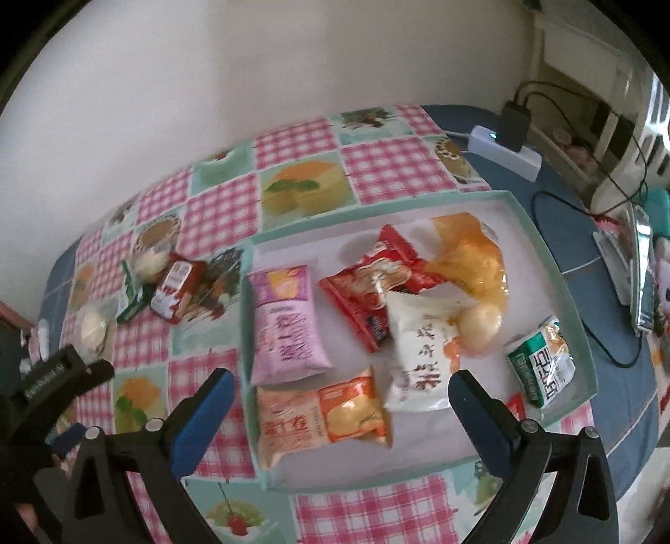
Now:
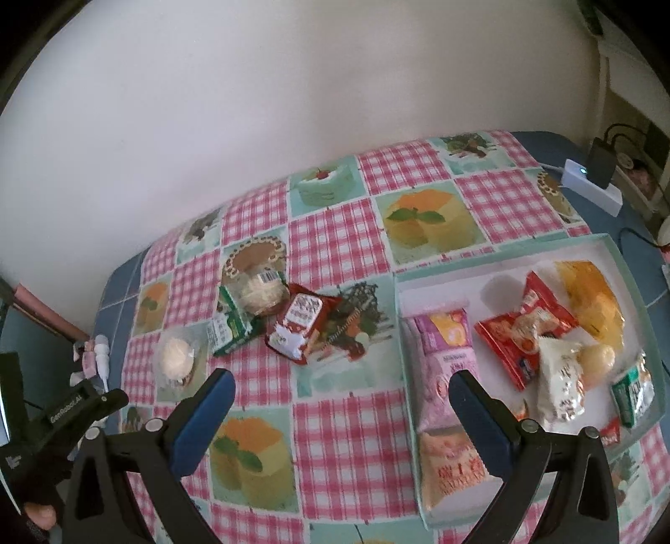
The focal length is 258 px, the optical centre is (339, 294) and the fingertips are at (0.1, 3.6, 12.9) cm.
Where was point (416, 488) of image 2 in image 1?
[250, 445]
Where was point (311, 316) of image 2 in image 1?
[182, 279]
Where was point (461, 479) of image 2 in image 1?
[284, 437]
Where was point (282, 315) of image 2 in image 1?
[162, 281]
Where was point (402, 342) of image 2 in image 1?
[245, 299]
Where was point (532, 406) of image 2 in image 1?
[382, 370]
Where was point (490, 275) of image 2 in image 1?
[352, 235]
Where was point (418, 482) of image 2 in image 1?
[252, 438]
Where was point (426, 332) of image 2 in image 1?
[258, 286]
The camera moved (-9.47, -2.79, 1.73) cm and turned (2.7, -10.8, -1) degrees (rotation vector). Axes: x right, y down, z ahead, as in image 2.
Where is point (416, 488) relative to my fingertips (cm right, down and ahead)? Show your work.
Same point in image 1: (250, 445)
Lens distortion: too large to triangulate
Depth by eye ~ 14.6 cm
Right of the camera ~ 5.8 cm
Down from the camera ~ 14.5 cm
From the fingertips = (right, down, depth) - fingertips = (5.8, 14.5, 14.6) - (0.1, 3.6, 12.9) = (5.7, 10.9, 1.7) cm
Is that point where the fingertips would close? no
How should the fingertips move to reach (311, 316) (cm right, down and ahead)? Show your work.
Same point in image 1: (182, 279)
Lens distortion: too large to triangulate
Depth by eye ~ 25.4 cm
Right of the camera = (x - centre x) * depth / focal length = (311 - 339) * 25.4 / 258 = -2.8 cm
Down from the camera = (y - centre y) * depth / focal length = (316 - 294) * 25.4 / 258 = 2.2 cm
From the fingertips = (right, down, depth) - fingertips = (-2.8, 2.2, 25.4) - (0.1, 3.6, 12.9) = (-2.9, -1.4, 12.5) cm
Is that point where the fingertips would close? no
